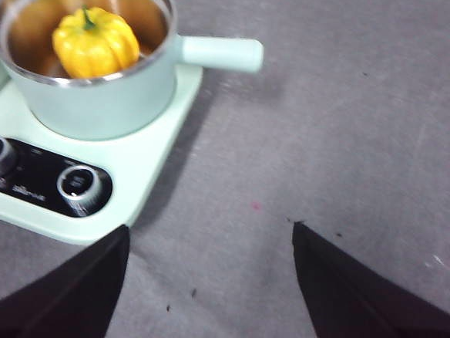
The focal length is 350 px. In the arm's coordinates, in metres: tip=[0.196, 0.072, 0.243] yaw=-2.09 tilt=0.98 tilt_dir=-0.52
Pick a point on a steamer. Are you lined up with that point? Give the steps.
Steamer: at (111, 95)
Where the gripper would land if lowered straight down: (206, 331)
Error right in the picture ~ -0.081 m
Error up in the picture ~ 0.156 m
Picture right, in the arm's axes = (cos(yaw), sin(yaw)) = (cos(-2.09), sin(-2.09)) = (-0.496, -0.868)
Picture up, in the arm's axes = (-sin(yaw), cos(yaw)) = (0.868, -0.496)
Move = error right * picture right + error up * picture up = -0.081 * (-0.496, -0.868) + 0.156 * (0.868, -0.496) = (0.176, -0.007) m
Goal = tip + move = (0.196, 0.072) + (0.176, -0.007) = (0.372, 0.065) m
Length of the move = sqrt(0.176**2 + (-0.007)**2) = 0.176 m
Lined up (within 0.02 m)? 0.176 >= 0.02, so no
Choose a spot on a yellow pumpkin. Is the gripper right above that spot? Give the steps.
Yellow pumpkin: at (95, 42)
Where the gripper would land if lowered straight down: (206, 331)
Error right in the picture ~ -0.110 m
Error up in the picture ~ 0.230 m
Picture right, in the arm's axes = (cos(yaw), sin(yaw)) = (cos(-2.09), sin(-2.09)) = (-0.496, -0.868)
Picture up, in the arm's axes = (-sin(yaw), cos(yaw)) = (0.868, -0.496)
Move = error right * picture right + error up * picture up = -0.110 * (-0.496, -0.868) + 0.230 * (0.868, -0.496) = (0.254, -0.019) m
Goal = tip + move = (0.196, 0.072) + (0.254, -0.019) = (0.450, 0.053) m
Length of the move = sqrt(0.254**2 + (-0.019)**2) = 0.255 m
Lined up (within 0.02 m)? 0.255 >= 0.02, so no
